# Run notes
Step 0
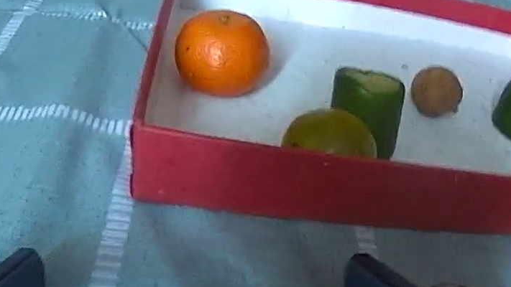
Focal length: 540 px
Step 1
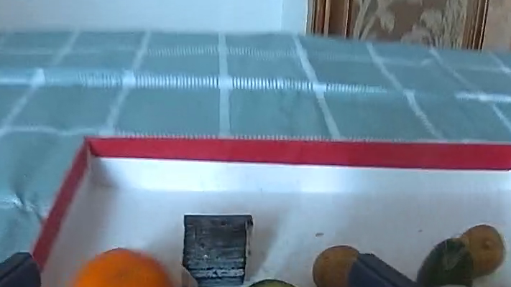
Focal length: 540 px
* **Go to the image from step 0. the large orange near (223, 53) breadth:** 4.4 cm
